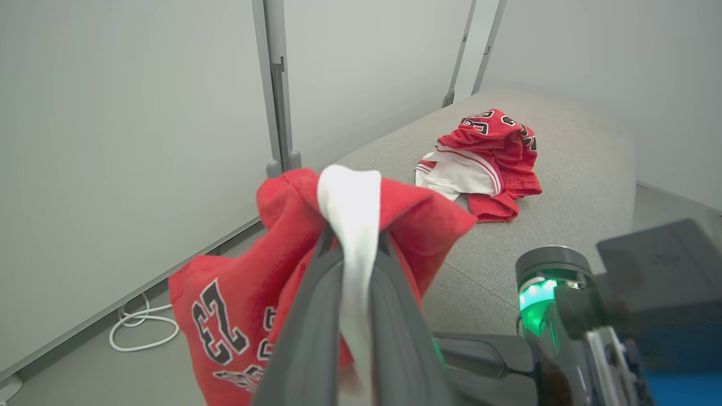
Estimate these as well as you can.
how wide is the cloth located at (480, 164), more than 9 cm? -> Yes
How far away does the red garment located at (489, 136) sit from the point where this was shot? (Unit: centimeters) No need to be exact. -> Estimated at 41 cm.
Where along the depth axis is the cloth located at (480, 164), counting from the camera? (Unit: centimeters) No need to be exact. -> It's about 45 cm away.
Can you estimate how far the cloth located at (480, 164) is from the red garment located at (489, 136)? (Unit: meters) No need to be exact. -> Approximately 0.05 m.
